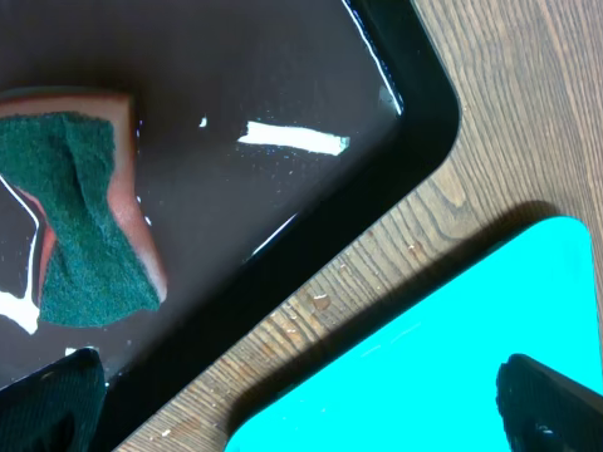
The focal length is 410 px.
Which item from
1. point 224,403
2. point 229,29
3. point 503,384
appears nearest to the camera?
point 503,384

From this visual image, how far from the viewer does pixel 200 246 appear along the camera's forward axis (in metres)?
0.20

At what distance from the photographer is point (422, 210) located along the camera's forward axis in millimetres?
250

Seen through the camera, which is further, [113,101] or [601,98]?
[601,98]

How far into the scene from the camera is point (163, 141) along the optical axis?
0.18 metres

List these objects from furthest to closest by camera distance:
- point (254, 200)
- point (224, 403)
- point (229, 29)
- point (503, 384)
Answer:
point (224, 403) → point (254, 200) → point (229, 29) → point (503, 384)

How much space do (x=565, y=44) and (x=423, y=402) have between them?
10.71 inches

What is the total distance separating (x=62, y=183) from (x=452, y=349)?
0.29 meters

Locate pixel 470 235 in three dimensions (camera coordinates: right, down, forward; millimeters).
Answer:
(113, 6, 273)

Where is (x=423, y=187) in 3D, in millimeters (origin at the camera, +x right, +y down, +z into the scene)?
(73, -23, 243)

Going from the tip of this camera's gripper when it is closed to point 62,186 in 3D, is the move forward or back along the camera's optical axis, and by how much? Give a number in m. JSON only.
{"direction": "forward", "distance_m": 0.051}

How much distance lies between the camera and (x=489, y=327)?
12.49 inches

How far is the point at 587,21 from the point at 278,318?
25.1cm

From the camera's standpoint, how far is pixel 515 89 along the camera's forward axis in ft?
0.78

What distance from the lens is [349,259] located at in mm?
246

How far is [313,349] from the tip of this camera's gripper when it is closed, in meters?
0.18

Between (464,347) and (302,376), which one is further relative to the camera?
(464,347)

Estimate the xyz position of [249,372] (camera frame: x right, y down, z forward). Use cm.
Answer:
(-3.3, 9.2, 25.6)

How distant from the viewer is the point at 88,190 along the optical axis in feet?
0.49

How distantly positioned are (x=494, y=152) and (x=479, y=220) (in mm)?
46

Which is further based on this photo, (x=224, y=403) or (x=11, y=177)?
(x=224, y=403)

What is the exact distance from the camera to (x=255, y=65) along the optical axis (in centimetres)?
17.8

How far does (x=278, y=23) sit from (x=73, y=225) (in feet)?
0.38

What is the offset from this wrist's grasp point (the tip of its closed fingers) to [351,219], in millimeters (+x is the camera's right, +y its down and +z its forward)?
(25, -37, 101)

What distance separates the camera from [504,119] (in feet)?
0.80

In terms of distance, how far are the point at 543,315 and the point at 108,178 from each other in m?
0.34

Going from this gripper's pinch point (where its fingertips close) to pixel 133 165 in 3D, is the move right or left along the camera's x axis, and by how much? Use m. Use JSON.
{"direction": "left", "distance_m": 0.067}
